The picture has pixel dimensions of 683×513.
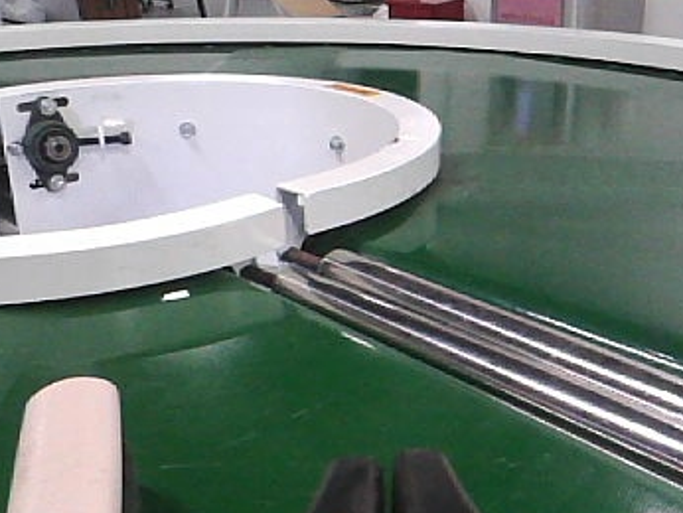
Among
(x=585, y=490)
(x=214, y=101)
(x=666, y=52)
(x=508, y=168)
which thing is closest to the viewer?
(x=585, y=490)

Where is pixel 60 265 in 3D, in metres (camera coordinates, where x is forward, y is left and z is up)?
(0.621, 0.176, -0.006)

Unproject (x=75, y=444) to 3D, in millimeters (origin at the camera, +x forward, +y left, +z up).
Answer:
(367, 99, -70)

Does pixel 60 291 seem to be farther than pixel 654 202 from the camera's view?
No

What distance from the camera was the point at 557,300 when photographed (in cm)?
62.5

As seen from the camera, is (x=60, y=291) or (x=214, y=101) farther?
(x=214, y=101)

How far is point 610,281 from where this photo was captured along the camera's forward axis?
0.65 meters

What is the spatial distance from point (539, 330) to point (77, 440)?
0.31 m

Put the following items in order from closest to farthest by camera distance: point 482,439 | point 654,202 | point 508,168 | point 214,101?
point 482,439
point 654,202
point 508,168
point 214,101

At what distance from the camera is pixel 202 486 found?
0.44 meters

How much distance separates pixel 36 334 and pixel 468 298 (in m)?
0.27

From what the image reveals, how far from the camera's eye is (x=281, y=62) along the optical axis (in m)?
1.51

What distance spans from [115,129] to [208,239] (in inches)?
20.90

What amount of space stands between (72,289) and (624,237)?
15.74 inches

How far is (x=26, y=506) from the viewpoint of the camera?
1.099 ft

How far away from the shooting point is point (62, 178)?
1.13 metres

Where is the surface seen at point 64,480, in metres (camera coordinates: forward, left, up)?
(0.345, 0.097, -0.079)

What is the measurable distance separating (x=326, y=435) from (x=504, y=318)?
0.573 ft

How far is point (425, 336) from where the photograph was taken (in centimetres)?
57.8

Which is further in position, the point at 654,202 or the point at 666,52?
the point at 666,52

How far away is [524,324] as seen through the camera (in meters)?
0.59

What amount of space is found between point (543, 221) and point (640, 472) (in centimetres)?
36.1

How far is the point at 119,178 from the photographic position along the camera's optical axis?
1160 millimetres
